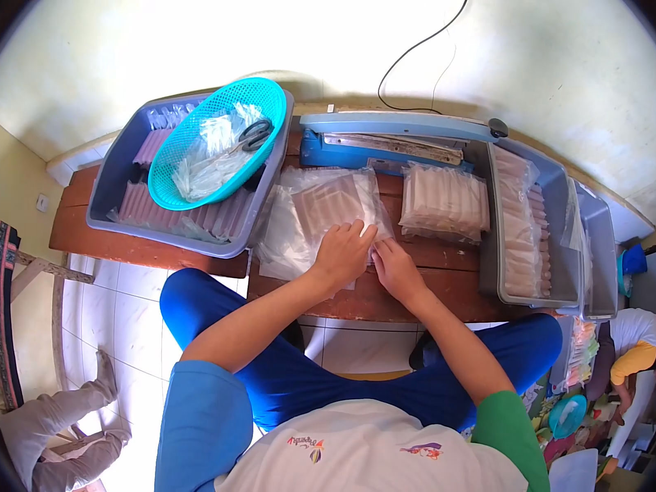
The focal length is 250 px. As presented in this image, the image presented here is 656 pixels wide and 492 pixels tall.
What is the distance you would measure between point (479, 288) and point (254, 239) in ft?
1.668

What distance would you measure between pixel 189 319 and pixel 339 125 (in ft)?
1.467

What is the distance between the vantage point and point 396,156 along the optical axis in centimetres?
50.6

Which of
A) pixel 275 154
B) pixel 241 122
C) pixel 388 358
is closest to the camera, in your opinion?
pixel 275 154

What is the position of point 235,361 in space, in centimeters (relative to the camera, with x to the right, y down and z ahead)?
(-13.4, 16.6, 31.8)

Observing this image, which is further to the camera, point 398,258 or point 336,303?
point 336,303

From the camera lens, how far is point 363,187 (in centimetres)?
53.7

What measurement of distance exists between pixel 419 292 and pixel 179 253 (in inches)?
20.40

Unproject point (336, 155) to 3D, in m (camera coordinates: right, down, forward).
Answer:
(0.018, -0.196, 0.522)

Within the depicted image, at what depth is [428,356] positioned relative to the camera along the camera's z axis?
63.9cm

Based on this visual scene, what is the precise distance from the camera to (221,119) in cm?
45.4

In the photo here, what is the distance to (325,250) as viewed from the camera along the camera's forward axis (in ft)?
1.343

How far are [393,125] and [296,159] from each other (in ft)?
0.798

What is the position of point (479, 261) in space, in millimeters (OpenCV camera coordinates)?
(352, 33, 508)

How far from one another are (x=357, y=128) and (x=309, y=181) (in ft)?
0.528

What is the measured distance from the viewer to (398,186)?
555 millimetres

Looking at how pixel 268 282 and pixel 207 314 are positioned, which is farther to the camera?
pixel 268 282

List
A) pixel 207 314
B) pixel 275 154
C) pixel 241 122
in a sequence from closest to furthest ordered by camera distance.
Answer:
pixel 207 314, pixel 275 154, pixel 241 122

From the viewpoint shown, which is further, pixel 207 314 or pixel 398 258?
pixel 398 258

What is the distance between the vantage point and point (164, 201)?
14.89 inches

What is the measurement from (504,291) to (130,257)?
2.843 ft

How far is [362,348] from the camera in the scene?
0.756m

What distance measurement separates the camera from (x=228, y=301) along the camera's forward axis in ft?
1.255
